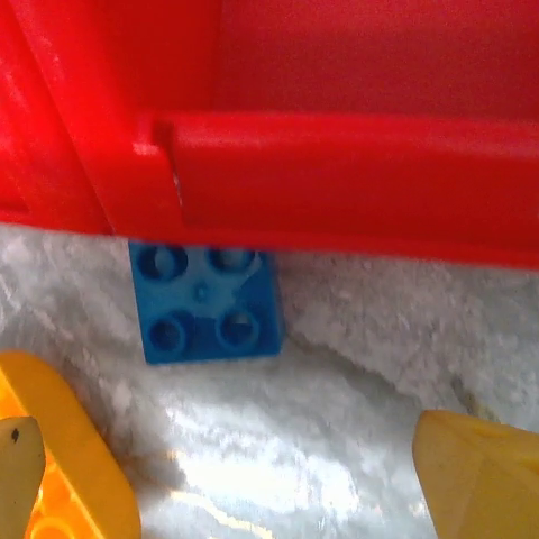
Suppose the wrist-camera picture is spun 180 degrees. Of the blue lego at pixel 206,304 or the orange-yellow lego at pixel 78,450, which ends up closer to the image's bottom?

The blue lego

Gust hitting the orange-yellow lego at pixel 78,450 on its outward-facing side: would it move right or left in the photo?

Right

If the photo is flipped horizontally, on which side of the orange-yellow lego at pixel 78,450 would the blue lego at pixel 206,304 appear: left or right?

Left

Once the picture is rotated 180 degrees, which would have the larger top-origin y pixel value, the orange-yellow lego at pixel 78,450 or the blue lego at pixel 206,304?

The blue lego

